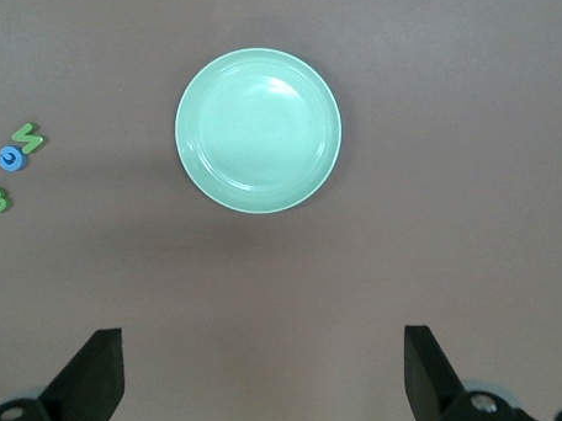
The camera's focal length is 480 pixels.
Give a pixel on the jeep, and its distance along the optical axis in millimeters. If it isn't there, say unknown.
unknown
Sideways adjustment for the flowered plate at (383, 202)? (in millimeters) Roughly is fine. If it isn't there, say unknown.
unknown
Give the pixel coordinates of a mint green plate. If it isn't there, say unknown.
(256, 128)
